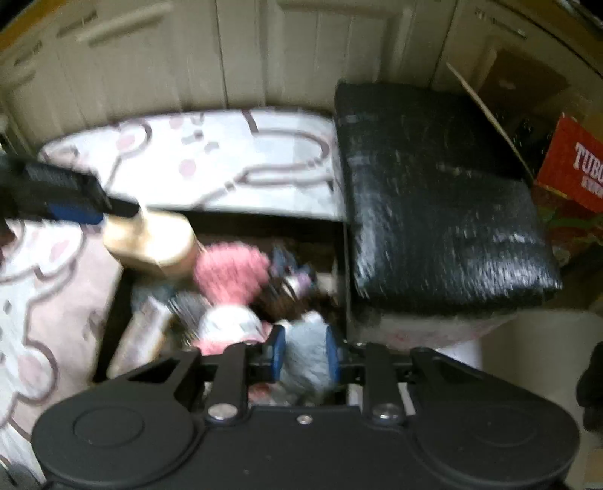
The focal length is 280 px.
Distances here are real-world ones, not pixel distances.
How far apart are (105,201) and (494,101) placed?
0.572 metres

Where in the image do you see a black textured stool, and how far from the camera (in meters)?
[437,204], 0.251 meters

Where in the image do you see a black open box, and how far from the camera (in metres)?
(264, 219), 0.256 metres

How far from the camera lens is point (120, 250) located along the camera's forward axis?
0.617ft

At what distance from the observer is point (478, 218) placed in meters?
0.245

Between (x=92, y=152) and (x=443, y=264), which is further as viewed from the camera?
(x=92, y=152)

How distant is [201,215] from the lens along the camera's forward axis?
0.254 meters

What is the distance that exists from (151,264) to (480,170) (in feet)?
1.155

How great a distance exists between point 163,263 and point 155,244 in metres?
0.017

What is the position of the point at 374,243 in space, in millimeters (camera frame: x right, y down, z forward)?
(57, -15, 237)

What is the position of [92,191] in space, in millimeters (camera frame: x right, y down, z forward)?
(-126, -41, 125)

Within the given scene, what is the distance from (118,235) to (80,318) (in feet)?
0.495

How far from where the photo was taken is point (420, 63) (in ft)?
1.119

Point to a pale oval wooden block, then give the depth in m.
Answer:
(155, 245), 0.191 m

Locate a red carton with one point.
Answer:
[573, 170]

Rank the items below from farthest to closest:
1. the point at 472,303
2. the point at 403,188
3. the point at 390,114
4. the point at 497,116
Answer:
the point at 497,116 → the point at 390,114 → the point at 403,188 → the point at 472,303

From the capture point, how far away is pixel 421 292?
0.217m

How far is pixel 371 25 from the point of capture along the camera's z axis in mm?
295

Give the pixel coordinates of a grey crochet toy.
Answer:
(305, 358)

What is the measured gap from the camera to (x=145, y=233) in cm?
19.3

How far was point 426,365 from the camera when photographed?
77 millimetres

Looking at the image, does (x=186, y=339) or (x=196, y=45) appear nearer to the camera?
(x=186, y=339)
